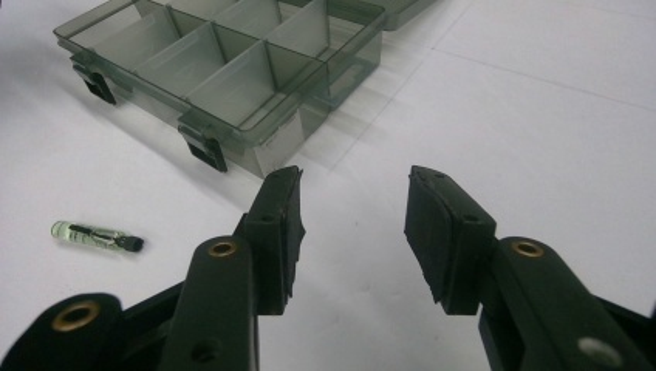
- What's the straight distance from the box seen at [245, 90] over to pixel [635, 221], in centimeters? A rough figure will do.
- 22 cm
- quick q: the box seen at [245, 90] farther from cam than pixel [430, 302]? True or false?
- true
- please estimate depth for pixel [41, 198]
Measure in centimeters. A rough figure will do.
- 20 cm
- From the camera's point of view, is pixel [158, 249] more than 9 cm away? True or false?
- true
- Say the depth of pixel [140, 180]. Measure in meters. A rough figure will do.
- 0.20 m
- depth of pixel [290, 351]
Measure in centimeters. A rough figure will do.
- 14 cm
